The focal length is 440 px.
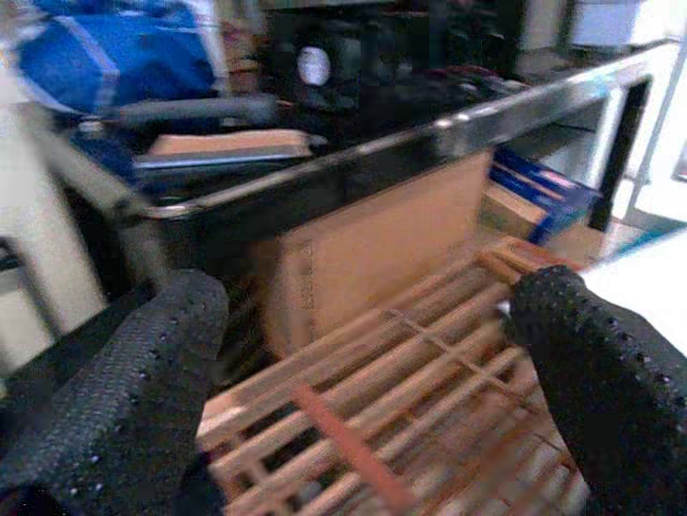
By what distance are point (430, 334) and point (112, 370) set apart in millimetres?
512

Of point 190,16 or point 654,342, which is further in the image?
point 190,16

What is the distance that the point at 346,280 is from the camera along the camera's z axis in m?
0.598

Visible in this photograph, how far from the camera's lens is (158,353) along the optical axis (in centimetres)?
6.8

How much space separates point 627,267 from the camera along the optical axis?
229 millimetres

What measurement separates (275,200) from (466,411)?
11.79 inches

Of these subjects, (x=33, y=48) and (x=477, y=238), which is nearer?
(x=33, y=48)

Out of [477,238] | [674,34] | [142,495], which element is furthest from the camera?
[674,34]

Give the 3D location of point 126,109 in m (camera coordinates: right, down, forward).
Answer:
(-0.271, -0.185, 0.544)

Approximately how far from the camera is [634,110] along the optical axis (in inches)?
46.78

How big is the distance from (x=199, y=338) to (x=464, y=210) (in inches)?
29.11

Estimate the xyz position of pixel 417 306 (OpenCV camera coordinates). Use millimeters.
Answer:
(108, 73, 602)

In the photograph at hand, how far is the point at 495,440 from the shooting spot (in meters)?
0.427

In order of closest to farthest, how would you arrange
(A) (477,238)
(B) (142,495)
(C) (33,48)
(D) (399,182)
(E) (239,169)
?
(B) (142,495)
(E) (239,169)
(D) (399,182)
(C) (33,48)
(A) (477,238)

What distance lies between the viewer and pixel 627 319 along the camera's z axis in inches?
2.86

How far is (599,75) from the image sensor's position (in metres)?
0.862

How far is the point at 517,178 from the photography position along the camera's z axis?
2.934 feet

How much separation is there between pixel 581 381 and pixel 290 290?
46.6cm

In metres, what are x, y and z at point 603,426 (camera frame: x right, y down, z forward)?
(0.044, 0.028, 0.071)

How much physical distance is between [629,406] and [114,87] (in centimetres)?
71.5

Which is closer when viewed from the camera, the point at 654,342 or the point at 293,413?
the point at 654,342

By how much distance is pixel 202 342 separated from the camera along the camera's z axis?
0.084 m

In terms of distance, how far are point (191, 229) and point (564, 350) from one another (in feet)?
1.199
